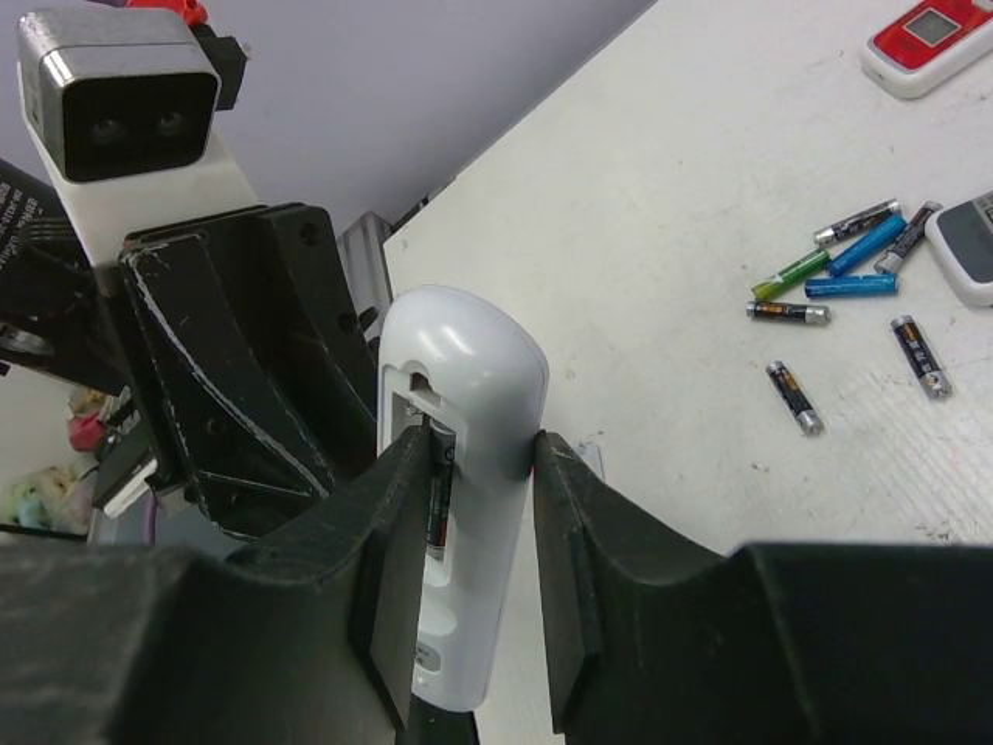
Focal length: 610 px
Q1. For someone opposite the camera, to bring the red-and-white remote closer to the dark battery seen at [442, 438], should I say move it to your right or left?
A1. Right

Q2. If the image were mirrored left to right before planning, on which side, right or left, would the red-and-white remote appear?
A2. Left

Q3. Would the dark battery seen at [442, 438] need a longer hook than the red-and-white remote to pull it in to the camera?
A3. No

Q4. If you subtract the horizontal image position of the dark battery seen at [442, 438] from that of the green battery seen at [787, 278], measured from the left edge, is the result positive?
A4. Yes

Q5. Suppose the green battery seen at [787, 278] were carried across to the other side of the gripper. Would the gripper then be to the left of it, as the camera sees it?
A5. No

